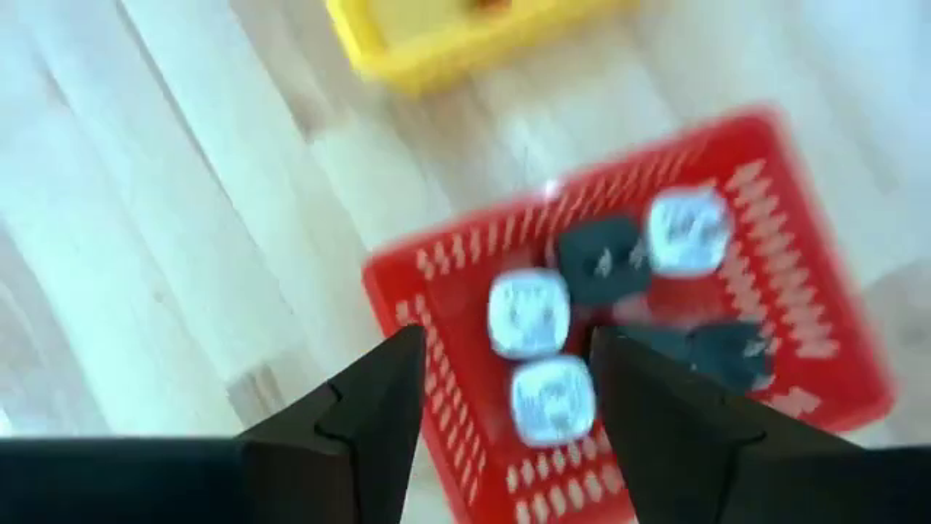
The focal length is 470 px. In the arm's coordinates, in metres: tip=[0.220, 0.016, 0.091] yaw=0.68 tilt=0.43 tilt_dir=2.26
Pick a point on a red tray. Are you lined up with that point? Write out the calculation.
Red tray: pixel (777, 284)
Where the gripper would land: (496, 329)
Error right in the image ≈ 0.112 m
Error up in the image ≈ 0.018 m
Image right, in the arm's axes = (cos(yaw), sin(yaw)) = (cos(0.68), sin(0.68)) = (0.778, 0.629)
Image up, in the arm's axes = (-sin(yaw), cos(yaw)) = (-0.629, 0.778)
Move = error right × image right + error up × image up = 0.112 × (0.778, 0.629) + 0.018 × (-0.629, 0.778) = (0.076, 0.084) m
Target = tip + move = (0.220, 0.016) + (0.076, 0.084) = (0.296, 0.100) m
Length of the move = √(0.076² + 0.084²) = 0.113 m
Lined up (within 0.02 m)? 0.113 ≥ 0.02, so no
